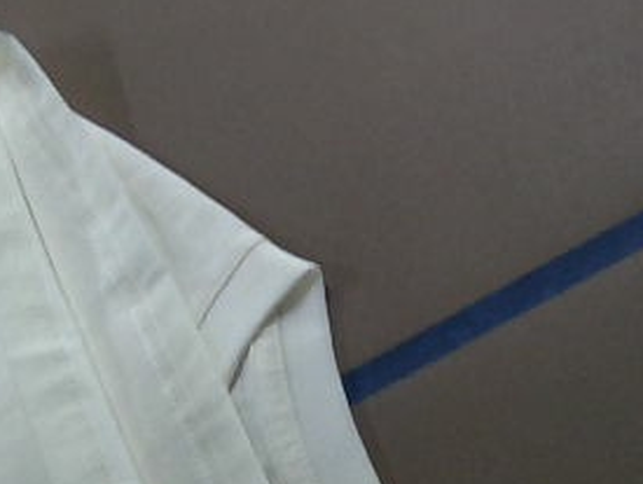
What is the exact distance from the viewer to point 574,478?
29.3cm

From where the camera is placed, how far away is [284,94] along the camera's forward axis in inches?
14.20

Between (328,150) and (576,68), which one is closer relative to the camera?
(576,68)

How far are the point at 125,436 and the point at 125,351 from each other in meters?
0.028

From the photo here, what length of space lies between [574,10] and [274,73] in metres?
0.098

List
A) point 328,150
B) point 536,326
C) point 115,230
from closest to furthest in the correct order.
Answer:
1. point 536,326
2. point 328,150
3. point 115,230

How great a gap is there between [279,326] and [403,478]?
0.206 ft

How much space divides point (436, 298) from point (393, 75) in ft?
0.241

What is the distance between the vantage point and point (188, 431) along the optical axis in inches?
13.42

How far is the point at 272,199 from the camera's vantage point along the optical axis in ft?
1.158

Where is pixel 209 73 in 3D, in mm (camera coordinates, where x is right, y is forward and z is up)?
(-38, 374, 56)

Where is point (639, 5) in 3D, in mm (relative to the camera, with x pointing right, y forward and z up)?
(92, 321, 68)

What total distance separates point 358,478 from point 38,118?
0.181 metres

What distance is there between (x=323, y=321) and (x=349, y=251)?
0.077 feet

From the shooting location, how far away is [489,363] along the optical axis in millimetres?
311

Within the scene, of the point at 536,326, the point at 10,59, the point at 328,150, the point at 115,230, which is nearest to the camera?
the point at 536,326

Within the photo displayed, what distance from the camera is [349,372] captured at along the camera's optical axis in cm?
32.8

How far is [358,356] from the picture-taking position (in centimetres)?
32.8

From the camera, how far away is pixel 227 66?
0.372 m

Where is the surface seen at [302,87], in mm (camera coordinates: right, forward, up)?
(-6, 358, 50)

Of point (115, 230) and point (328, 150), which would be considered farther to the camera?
point (115, 230)

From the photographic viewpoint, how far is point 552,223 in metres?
0.315

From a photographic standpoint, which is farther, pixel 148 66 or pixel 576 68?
pixel 148 66
